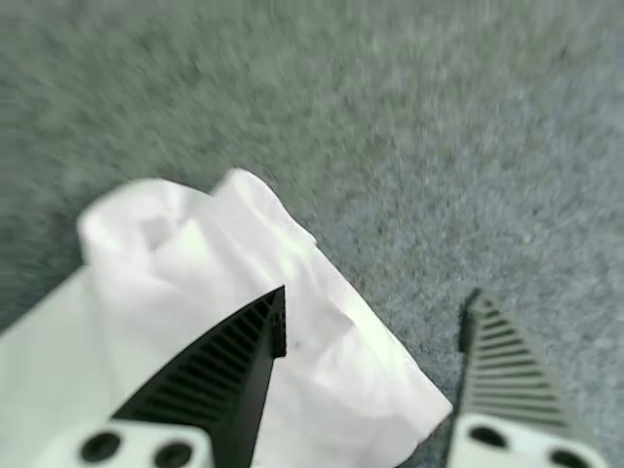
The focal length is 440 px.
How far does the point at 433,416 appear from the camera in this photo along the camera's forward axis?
159mm

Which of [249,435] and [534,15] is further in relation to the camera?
[534,15]

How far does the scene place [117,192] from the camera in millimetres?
164

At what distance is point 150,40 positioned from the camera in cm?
17.1

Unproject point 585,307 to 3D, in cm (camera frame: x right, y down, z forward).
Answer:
(10.9, 3.0, 17.3)

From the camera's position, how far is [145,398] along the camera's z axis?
0.09m

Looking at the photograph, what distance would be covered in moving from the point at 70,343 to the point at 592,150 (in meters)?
0.21

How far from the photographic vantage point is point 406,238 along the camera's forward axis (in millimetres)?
171

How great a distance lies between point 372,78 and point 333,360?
4.25 inches

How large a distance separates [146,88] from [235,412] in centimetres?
13.1

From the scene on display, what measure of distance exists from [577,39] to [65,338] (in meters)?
0.23

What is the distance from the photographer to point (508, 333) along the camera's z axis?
0.11 metres

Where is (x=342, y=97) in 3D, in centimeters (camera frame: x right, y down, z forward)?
(1.5, -5.2, 17.3)

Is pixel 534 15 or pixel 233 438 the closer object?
pixel 233 438

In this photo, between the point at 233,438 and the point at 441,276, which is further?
the point at 441,276

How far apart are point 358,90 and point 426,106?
2.8 centimetres

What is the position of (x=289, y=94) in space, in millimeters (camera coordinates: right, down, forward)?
(-6, -53, 172)

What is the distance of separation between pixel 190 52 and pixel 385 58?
7.6cm

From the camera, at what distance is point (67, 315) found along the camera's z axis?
16.3 cm

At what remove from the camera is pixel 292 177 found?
0.17 m

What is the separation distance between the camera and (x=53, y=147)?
0.17 m
